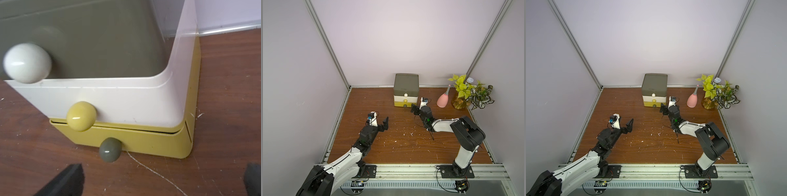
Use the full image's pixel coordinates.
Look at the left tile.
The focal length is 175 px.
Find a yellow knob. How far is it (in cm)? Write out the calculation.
Position in the image: (80, 116)
Endpoints: (69, 109), (94, 123)
Apparent size = sqrt((94 - 69)^2 + (123 - 109)^2) = 29 px
Real size: about 2.9 cm
Distance from the camera = focal length * real size / apparent size = 175 * 2.9 / 29 = 17.5 cm
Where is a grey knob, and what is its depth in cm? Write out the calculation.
Position in the image: (110, 149)
Endpoints: (100, 146), (120, 153)
Apparent size = sqrt((120 - 100)^2 + (153 - 146)^2) = 21 px
Real size: about 2.8 cm
Distance from the camera = focal length * real size / apparent size = 175 * 2.8 / 21 = 23.3 cm
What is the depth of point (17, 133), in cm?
36.0
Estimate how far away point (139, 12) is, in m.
0.11
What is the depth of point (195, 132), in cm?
25.4
